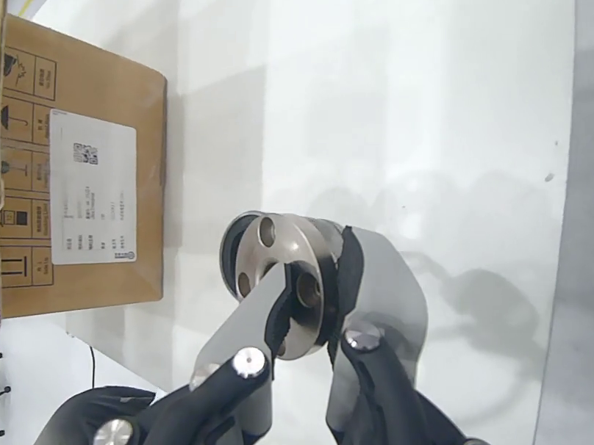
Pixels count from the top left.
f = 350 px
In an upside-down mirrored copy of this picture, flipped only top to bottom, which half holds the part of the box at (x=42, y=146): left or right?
Left.
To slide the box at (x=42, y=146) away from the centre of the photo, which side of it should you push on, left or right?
Right.
